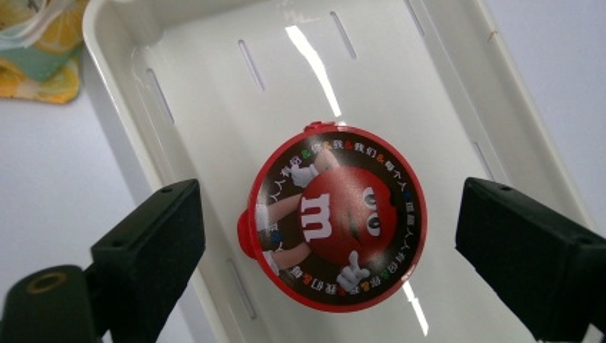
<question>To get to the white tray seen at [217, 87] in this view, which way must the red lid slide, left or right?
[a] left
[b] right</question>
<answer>a</answer>
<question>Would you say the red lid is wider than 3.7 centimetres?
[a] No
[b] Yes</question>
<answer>b</answer>
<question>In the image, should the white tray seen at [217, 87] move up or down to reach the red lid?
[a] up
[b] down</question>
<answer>b</answer>
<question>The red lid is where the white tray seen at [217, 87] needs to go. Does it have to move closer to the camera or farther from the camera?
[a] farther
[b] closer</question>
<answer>b</answer>
